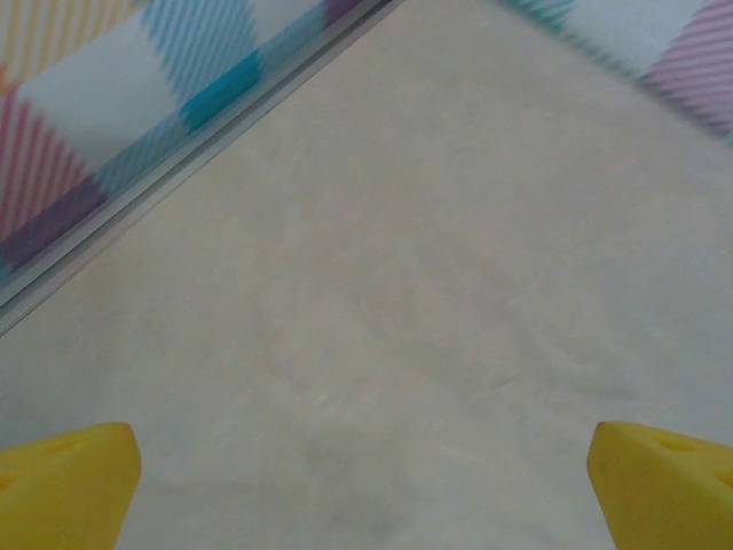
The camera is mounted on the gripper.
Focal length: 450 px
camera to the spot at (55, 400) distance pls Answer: 0.265 m
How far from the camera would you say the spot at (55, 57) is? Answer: 0.259 m
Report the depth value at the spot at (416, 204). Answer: 0.329 m
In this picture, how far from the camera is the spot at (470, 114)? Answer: 0.362 m
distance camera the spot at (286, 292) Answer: 0.298 m
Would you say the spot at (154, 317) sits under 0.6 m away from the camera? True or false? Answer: true
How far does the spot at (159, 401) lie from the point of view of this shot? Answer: 0.269 m
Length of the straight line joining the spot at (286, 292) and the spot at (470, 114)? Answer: 0.208 m
